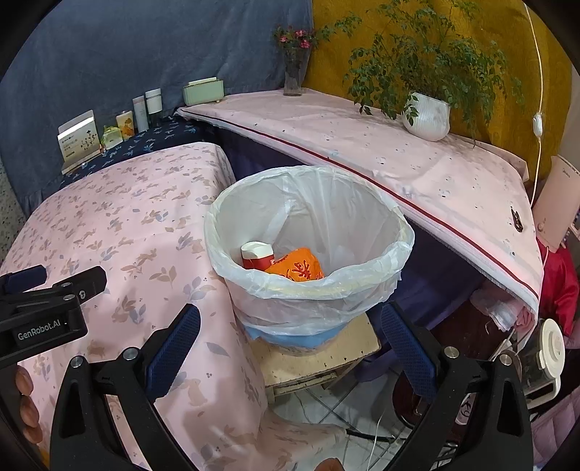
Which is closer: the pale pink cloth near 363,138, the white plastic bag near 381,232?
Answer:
the white plastic bag
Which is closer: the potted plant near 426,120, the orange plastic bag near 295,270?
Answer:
the orange plastic bag
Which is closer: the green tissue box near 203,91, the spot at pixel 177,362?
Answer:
the spot at pixel 177,362
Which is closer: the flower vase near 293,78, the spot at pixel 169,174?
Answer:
the spot at pixel 169,174
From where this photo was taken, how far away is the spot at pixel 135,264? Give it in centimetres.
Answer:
22.1 cm
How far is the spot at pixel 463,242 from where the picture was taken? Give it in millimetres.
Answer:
229 mm
